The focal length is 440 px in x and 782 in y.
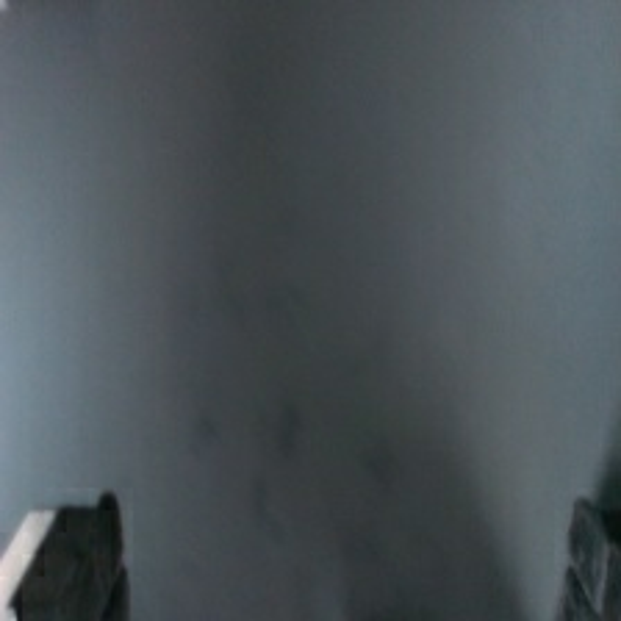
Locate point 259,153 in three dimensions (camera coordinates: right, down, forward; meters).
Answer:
(-0.022, -0.034, 0.174)

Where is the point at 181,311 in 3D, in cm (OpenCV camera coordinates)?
(-5.7, 0.2, 18.6)

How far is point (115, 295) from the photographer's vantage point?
0.603ft

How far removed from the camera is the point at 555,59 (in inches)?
6.59

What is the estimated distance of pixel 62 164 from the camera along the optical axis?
0.17 meters

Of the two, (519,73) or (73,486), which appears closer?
(519,73)

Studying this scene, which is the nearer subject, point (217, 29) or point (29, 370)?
point (217, 29)

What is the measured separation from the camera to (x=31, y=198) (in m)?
0.17

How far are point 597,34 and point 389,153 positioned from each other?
8.1cm

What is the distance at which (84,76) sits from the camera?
0.17 metres

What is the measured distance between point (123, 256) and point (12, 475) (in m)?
0.08

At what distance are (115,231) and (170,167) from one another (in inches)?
1.10

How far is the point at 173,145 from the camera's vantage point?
172 mm

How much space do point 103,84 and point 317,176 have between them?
83 mm

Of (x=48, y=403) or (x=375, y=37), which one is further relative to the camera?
(x=48, y=403)

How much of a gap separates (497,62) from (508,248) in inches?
1.70

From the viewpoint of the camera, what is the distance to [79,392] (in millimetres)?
193

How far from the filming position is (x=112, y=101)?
168mm

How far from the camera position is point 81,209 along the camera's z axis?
0.18 m

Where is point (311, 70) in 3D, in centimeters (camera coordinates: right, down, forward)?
(-0.1, -5.1, 16.8)
